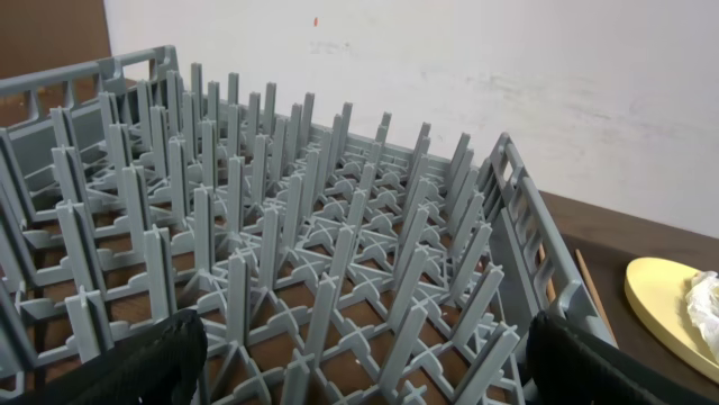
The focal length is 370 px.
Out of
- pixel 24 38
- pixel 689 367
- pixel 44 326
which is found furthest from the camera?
pixel 24 38

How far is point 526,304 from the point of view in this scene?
291 millimetres

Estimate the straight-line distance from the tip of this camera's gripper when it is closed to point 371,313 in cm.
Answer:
21.5

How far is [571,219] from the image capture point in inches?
21.18

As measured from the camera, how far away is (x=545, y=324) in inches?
3.48

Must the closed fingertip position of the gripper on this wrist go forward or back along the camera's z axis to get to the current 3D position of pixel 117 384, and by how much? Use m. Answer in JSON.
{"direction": "back", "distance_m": 0.032}

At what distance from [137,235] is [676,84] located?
67.5cm

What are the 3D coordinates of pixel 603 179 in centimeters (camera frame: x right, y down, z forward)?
(38.6, -3.7, 57.8)

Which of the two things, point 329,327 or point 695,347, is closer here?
point 329,327

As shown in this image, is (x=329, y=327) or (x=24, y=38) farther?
(x=24, y=38)

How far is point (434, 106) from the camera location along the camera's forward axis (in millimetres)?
571

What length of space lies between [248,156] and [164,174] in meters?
0.112

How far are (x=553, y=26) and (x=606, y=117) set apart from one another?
15.8cm

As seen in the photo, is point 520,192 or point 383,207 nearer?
point 520,192

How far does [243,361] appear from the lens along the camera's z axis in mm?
239

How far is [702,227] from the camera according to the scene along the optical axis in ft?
1.929

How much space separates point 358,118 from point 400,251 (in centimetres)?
30.4

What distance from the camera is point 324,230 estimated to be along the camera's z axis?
35.5cm

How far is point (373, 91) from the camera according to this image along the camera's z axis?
576 mm

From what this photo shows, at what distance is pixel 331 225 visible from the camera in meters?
0.382

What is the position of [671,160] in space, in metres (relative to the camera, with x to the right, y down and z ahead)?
(0.469, -0.064, 0.548)

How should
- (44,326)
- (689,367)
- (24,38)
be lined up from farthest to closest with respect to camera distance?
(24,38) > (689,367) > (44,326)

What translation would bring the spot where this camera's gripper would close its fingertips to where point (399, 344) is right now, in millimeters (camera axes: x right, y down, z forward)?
(23, 51, 123)

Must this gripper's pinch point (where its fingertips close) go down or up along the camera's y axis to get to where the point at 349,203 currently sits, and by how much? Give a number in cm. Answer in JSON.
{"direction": "up", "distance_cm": 3.3}

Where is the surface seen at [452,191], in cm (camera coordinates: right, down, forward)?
(11.3, -1.4, 46.1)

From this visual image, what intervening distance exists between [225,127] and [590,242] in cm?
50.8

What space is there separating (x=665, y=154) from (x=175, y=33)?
0.789 meters
